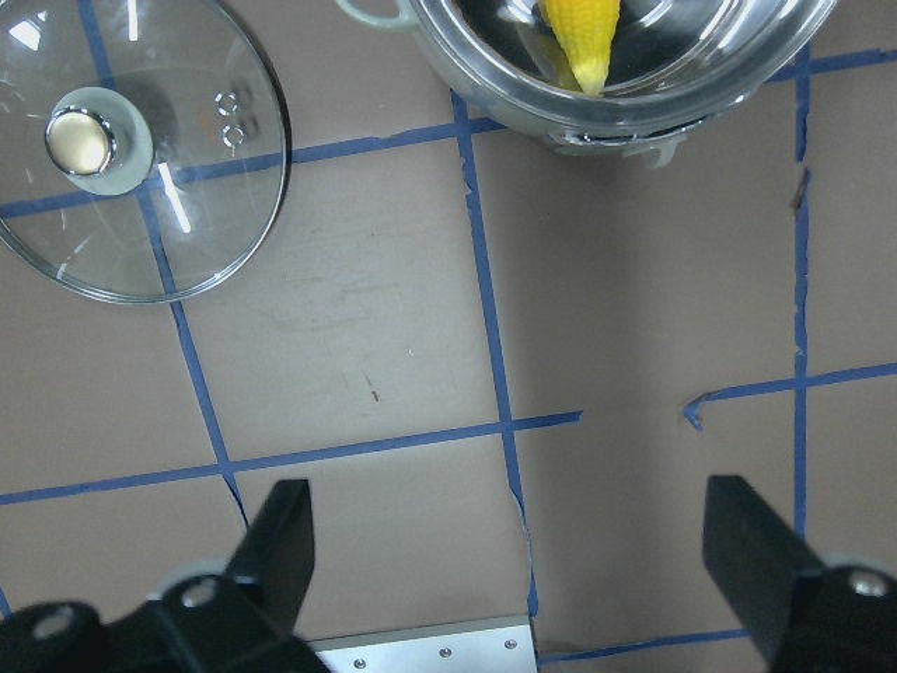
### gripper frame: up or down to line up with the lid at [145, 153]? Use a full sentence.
To aim directly at the lid at [145, 153], the end effector must shift, in its own frame, up.

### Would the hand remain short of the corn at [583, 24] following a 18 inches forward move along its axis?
no

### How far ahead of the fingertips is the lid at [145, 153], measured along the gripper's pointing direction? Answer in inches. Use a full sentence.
In the pointing direction, the distance still to close between the jaws and the lid at [145, 153] is 12.1 inches.

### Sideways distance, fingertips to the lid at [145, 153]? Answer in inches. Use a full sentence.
The lateral shift required before the jaws line up with the lid at [145, 153] is 9.2 inches left.

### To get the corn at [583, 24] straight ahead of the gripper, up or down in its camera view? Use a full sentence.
As shown by the wrist cam, the gripper reaches the corn at [583, 24] in aim by moving up.

